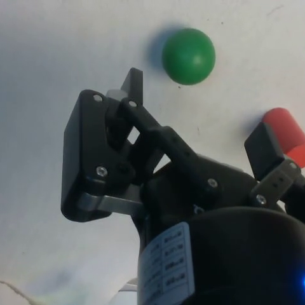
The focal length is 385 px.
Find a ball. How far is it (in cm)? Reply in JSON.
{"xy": [188, 55], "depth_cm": 29.5}
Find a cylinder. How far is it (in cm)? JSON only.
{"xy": [291, 134], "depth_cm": 35.0}
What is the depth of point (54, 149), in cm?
38.8
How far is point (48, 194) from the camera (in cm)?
42.5
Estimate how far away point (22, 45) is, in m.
0.320
